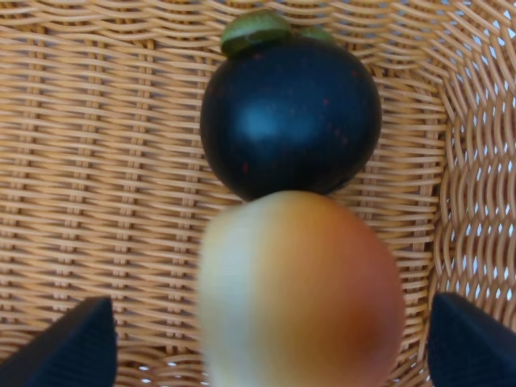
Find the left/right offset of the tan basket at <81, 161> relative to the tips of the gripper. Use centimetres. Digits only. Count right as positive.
-8.0

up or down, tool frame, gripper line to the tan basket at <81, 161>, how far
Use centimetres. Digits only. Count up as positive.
0.8

